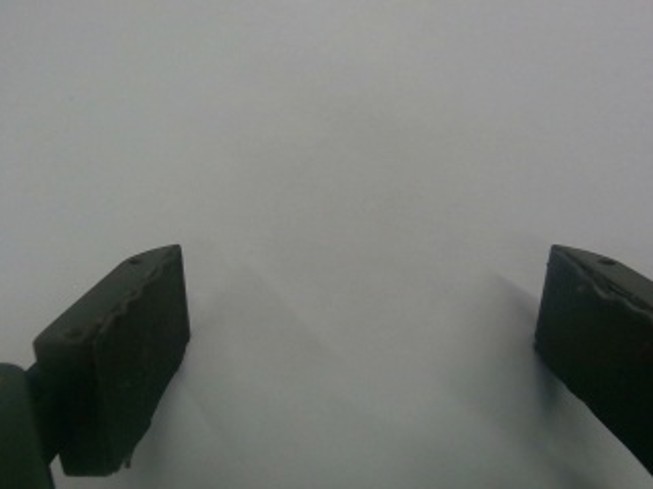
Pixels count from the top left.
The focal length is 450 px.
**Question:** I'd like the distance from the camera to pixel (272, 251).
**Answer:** 10.7 cm

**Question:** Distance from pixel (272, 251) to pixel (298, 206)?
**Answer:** 1.4 cm

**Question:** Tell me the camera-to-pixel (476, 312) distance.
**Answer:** 10.0 cm

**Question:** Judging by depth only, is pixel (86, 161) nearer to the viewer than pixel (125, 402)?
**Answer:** nope

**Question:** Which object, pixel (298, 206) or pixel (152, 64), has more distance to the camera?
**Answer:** pixel (152, 64)

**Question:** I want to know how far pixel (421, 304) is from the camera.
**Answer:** 10.1 cm

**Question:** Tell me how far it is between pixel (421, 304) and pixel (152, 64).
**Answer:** 11.2 cm

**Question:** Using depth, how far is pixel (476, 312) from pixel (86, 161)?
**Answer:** 10.8 cm

